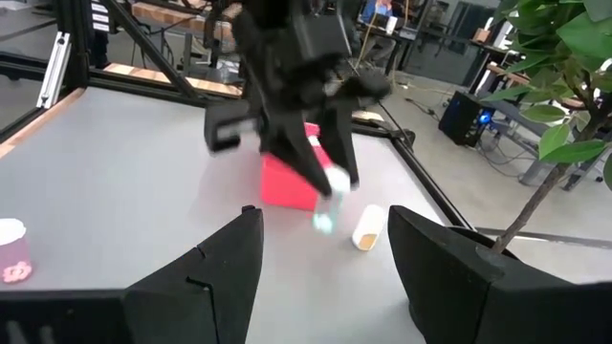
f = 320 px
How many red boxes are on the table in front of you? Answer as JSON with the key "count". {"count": 1}
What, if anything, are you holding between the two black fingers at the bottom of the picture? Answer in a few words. Nothing.
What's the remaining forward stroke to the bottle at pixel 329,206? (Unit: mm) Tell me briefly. The approach-axis offset between the TCP and the bottle at pixel 329,206 is 167 millimeters.
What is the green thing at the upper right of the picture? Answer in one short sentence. It is a leafy plant.
